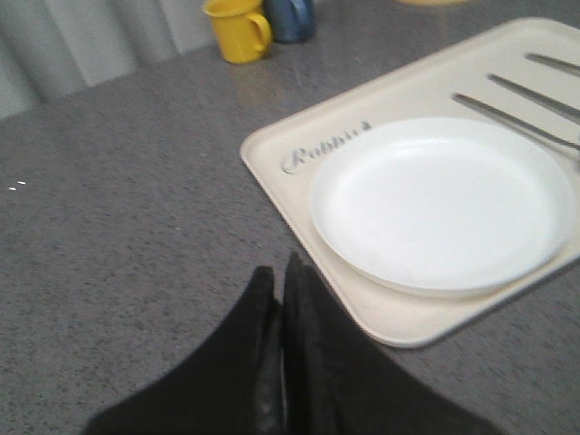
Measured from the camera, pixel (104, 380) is 317mm away.
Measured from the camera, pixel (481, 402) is 262mm away.
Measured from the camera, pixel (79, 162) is 525mm away.
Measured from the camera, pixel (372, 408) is 64mm away.
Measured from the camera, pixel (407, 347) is 291mm away.
